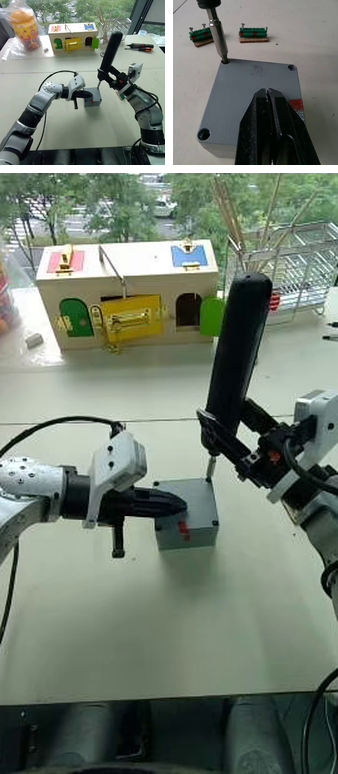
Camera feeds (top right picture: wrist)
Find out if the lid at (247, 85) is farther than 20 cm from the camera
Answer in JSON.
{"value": false}
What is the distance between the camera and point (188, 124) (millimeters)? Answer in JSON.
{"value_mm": 142}
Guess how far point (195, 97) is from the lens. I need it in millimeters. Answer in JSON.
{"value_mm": 162}
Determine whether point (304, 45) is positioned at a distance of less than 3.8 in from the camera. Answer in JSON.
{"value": false}
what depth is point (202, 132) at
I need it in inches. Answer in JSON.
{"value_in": 3.5}
